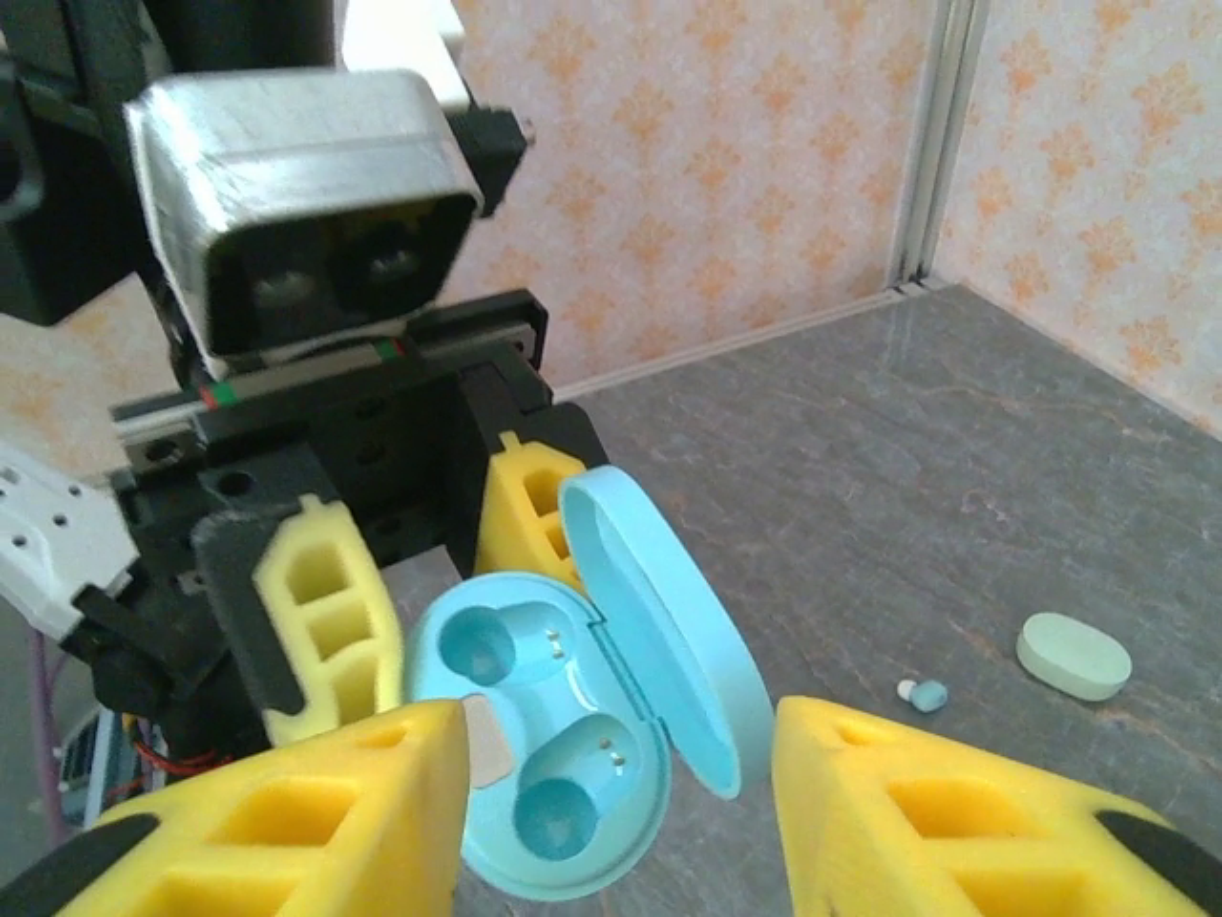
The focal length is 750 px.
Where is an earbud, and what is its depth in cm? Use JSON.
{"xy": [928, 696], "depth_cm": 44.3}
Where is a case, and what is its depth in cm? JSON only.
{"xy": [545, 755], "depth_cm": 12.9}
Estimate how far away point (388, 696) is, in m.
0.131
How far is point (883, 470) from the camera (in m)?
0.610
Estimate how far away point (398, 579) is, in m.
0.558
